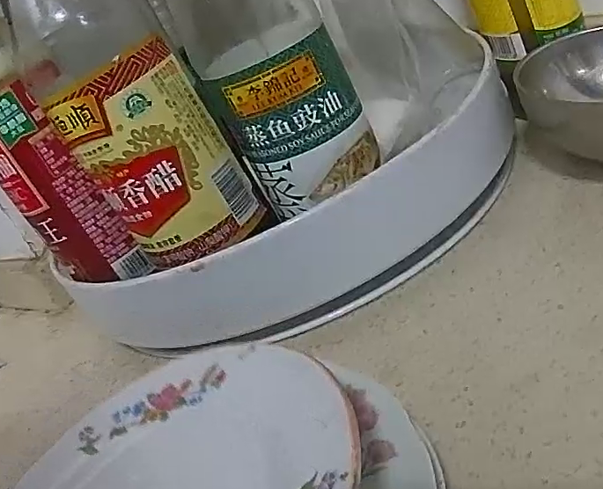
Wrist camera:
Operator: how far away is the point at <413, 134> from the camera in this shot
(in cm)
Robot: Approx. 35.3 centimetres
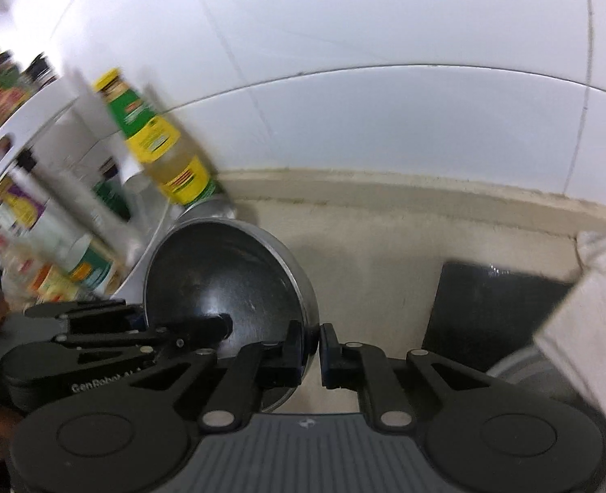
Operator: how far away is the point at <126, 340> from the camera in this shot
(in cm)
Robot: Approx. 14.5 centimetres
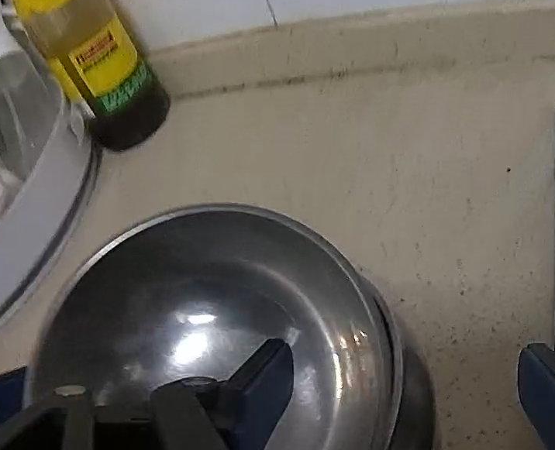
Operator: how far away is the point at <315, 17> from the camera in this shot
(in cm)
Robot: Approx. 42.9 centimetres
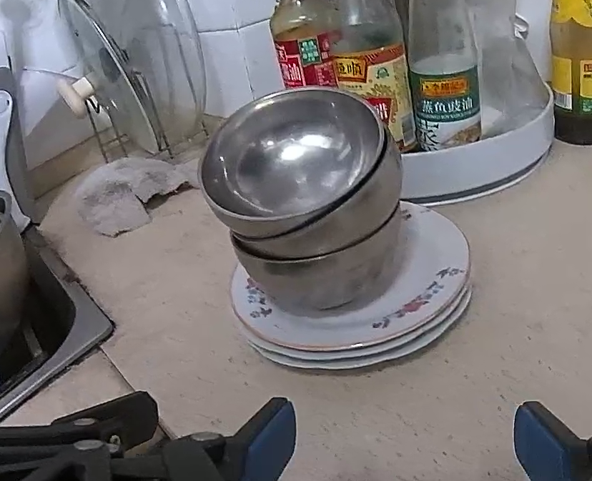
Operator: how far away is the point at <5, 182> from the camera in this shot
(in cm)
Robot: Approx. 66.3 centimetres
